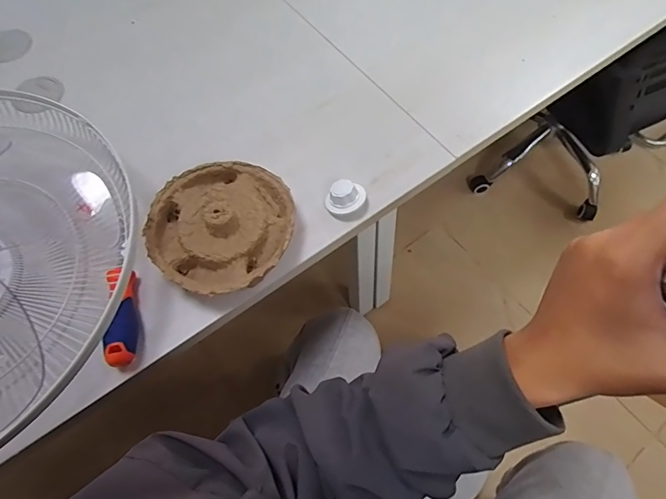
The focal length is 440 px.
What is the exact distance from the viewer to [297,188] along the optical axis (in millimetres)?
571

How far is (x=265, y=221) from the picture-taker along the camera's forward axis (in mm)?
492

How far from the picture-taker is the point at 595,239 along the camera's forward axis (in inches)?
9.93

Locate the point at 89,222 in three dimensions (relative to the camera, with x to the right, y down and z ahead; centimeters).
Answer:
(-27.6, -3.1, 49.3)

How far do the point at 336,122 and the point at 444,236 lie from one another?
0.858m

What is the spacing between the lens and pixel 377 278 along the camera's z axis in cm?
111.2

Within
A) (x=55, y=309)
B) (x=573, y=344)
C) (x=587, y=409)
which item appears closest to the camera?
(x=573, y=344)

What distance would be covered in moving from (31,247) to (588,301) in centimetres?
55.6

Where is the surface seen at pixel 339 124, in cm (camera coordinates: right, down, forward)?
(0.8, -16.9, 58.9)

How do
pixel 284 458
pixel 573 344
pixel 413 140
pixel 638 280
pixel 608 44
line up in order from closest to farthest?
1. pixel 638 280
2. pixel 573 344
3. pixel 284 458
4. pixel 413 140
5. pixel 608 44

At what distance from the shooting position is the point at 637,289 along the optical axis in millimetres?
234

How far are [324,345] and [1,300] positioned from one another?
41.7 cm

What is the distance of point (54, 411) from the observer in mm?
417

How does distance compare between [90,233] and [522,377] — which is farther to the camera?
[90,233]

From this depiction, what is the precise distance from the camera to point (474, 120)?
620 mm

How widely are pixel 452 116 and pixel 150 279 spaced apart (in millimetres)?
458

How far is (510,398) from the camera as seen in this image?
275 millimetres

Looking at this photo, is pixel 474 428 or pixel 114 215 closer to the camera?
pixel 474 428

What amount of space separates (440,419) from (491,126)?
45.7cm

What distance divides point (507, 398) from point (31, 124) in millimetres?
636

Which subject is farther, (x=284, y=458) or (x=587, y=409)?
(x=587, y=409)

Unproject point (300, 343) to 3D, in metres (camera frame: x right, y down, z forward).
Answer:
(-0.054, 0.156, 0.722)

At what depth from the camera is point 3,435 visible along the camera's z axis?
14.05 inches
